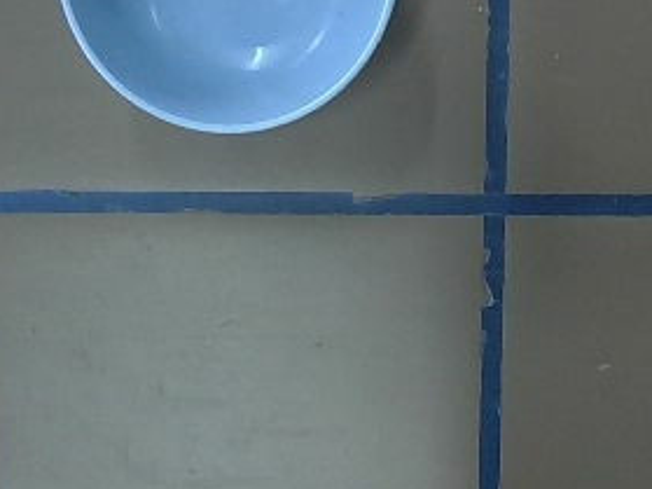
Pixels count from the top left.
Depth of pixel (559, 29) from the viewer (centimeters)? approx. 47.9 cm
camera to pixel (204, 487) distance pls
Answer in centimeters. approx. 50.3 cm
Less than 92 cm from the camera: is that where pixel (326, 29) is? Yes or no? yes
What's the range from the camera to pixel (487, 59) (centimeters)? approx. 48.2 cm
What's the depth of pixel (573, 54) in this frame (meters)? approx. 0.479 m
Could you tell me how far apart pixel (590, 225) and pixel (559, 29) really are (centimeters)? approx. 8.8 cm
